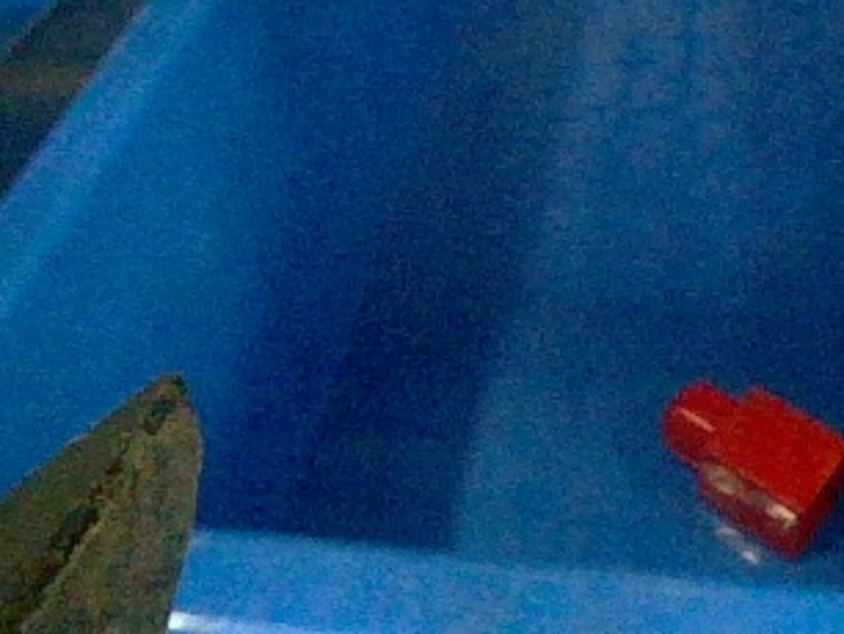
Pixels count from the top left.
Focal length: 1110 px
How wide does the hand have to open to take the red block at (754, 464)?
0.061 m

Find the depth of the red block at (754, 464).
0.346 m

